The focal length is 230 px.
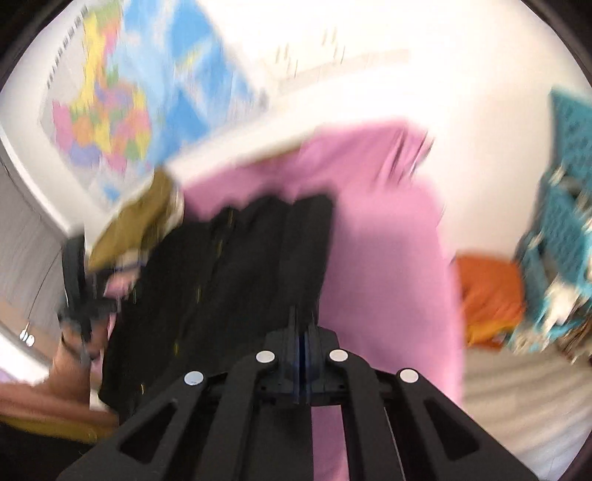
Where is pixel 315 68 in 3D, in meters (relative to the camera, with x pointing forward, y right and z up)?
(0.290, 0.031, 0.309)

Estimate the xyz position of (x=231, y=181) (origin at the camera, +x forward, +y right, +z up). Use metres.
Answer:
(0.513, -0.157, 0.169)

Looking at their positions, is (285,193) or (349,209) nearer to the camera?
(349,209)

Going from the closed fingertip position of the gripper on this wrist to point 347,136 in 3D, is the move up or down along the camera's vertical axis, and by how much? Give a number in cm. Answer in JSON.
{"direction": "up", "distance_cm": 24.7}

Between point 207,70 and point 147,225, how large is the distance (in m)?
0.372

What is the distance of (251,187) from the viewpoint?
512 mm

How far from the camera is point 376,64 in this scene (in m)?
0.259

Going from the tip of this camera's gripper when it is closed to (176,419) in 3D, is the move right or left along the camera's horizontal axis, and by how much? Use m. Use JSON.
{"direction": "left", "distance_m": 0.035}

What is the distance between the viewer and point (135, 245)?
44.8 cm

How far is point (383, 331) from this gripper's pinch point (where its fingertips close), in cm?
13.9

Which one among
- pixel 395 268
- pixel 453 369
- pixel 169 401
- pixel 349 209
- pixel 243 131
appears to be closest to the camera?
pixel 169 401

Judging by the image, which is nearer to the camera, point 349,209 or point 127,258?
point 349,209

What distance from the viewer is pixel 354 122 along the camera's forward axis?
1.163 feet

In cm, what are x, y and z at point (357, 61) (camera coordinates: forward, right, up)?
(26.2, 9.8, 30.9)

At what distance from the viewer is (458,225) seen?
0.468 m

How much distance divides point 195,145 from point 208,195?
0.146m

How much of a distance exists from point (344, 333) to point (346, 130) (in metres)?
0.334

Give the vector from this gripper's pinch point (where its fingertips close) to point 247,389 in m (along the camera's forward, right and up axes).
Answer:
(-0.068, -0.017, -0.007)

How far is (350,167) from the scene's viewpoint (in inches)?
15.95

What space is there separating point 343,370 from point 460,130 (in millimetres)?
452

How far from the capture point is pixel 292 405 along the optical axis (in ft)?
0.227

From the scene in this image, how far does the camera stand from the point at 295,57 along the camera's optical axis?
27.9 cm

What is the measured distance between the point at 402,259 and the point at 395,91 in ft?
0.945

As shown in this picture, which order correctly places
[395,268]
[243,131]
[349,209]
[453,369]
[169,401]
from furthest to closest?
[243,131]
[349,209]
[395,268]
[453,369]
[169,401]

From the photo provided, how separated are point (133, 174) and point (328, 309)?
0.711 meters

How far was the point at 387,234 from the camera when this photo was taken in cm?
27.3

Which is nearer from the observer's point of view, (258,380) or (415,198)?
(258,380)
